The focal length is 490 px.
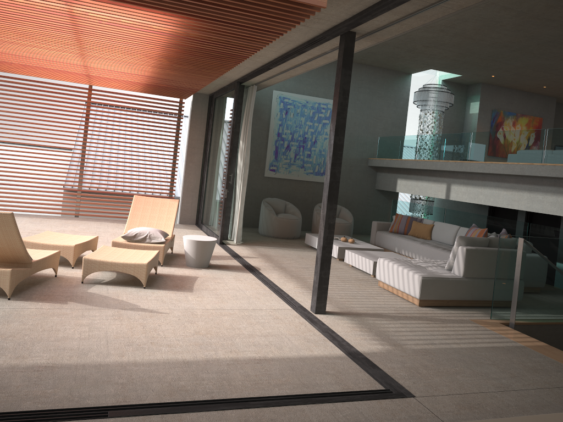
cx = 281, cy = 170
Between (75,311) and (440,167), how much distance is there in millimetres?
7468

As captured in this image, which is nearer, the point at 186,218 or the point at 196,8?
the point at 196,8

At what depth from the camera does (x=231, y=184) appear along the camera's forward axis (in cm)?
916

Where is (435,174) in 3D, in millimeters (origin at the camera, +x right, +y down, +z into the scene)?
(3266, 89, 10291)

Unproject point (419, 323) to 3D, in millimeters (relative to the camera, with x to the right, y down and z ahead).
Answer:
(1444, 1606, 5075)

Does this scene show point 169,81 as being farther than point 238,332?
Yes

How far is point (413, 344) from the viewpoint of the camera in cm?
440

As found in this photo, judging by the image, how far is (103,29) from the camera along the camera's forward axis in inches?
211

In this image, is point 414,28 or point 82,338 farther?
point 414,28

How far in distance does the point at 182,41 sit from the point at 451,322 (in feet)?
14.0

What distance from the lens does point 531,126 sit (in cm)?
1349

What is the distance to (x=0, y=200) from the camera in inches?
384

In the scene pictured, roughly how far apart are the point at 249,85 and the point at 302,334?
18.7 ft

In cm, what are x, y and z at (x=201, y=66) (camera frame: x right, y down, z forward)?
(-113, -146, 685)

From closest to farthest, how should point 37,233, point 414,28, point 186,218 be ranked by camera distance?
point 414,28 < point 37,233 < point 186,218

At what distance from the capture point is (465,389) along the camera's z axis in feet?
11.6

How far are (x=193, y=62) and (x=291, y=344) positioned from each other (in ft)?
13.3

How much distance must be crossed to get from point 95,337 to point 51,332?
354mm

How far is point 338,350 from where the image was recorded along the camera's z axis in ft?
13.5

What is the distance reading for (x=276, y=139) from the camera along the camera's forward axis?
37.8 feet

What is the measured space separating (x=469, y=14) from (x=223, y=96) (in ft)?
15.4

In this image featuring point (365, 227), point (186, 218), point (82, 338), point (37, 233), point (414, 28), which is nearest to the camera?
point (82, 338)

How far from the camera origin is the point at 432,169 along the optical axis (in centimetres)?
995
